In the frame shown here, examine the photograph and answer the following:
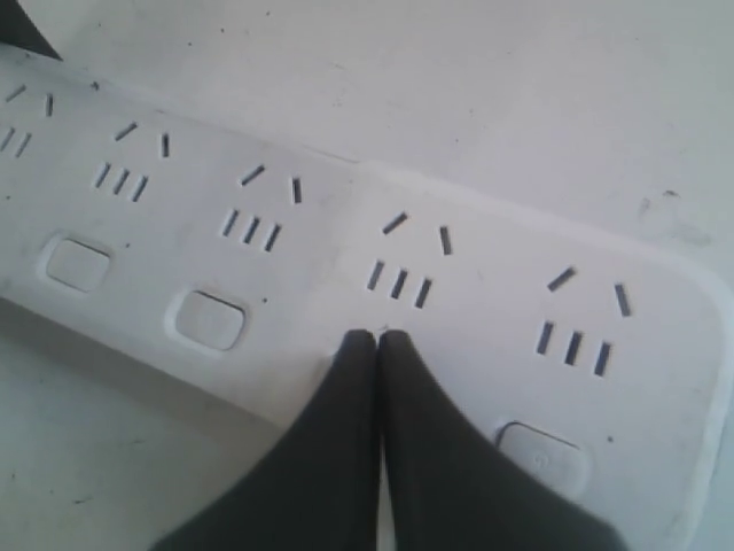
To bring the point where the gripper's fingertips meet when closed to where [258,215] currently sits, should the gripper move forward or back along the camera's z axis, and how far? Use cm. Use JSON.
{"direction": "forward", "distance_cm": 2.5}

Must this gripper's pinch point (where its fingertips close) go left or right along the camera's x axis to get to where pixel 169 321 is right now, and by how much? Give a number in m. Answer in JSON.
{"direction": "left", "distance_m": 0.047}

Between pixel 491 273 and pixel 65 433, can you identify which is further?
pixel 65 433

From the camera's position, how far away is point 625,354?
4.87 inches

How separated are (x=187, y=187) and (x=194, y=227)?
1.2 cm

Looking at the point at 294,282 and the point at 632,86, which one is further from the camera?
the point at 632,86

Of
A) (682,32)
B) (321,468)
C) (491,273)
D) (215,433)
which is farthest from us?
(682,32)

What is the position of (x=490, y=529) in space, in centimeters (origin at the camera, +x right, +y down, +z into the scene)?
(1.4, 3.1, 6.3)

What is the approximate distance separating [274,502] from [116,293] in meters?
0.093

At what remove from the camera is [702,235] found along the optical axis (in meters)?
0.160

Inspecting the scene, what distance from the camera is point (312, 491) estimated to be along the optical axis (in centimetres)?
7.1

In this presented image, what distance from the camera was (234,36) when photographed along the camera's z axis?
0.211 m

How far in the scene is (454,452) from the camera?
0.079 meters

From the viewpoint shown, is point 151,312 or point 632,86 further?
point 632,86

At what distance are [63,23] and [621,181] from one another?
0.215 meters

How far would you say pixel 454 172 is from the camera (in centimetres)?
17.8

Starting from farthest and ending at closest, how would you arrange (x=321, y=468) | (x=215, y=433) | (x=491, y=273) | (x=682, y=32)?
(x=682, y=32) > (x=215, y=433) > (x=491, y=273) > (x=321, y=468)

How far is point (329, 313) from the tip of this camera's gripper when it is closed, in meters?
0.023

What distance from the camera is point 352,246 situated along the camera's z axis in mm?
139

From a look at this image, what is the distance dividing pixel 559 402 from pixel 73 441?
133mm

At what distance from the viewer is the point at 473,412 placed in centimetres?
12.2

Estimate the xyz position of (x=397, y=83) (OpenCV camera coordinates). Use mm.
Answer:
(11, -56, 193)

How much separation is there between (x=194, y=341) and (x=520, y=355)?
76 mm

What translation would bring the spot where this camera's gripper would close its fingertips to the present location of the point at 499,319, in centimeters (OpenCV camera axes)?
(3.1, -1.6, 0.9)

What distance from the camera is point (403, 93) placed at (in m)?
0.191

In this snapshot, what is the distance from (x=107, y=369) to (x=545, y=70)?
16.6 centimetres

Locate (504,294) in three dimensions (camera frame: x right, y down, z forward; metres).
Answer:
(0.032, 0.011, 0.131)
